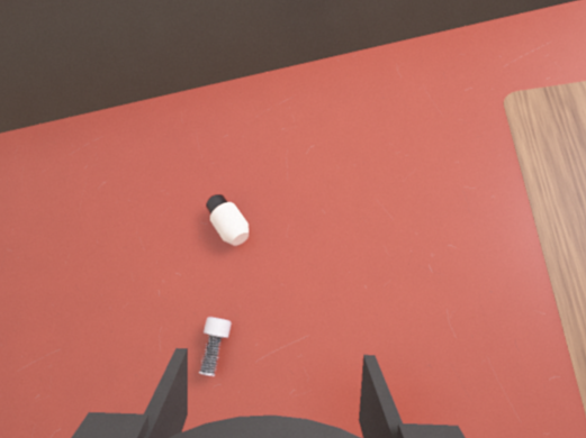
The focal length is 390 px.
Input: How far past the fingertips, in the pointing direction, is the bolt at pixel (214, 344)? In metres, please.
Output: around 0.11 m
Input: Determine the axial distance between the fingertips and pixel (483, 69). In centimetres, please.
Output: around 17 cm
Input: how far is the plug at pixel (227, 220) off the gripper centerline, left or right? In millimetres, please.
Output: left 34 mm
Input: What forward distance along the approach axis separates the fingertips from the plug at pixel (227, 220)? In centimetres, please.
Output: around 14 cm
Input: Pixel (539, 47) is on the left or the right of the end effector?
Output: right
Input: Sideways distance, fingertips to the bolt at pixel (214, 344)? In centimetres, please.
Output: left 4 cm
